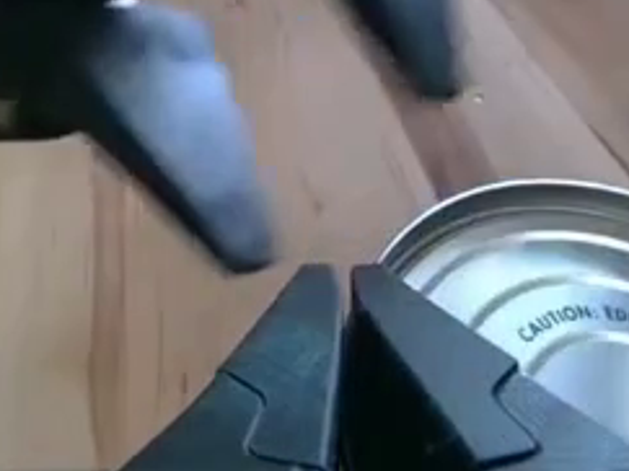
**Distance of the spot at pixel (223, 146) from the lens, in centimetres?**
Around 16.8 cm

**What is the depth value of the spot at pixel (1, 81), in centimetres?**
Around 16.5 cm

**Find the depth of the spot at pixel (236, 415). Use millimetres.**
Around 67 mm

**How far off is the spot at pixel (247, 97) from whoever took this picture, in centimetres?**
Around 28.2 cm

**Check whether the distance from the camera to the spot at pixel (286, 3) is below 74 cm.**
Yes

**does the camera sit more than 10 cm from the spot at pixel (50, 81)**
Yes

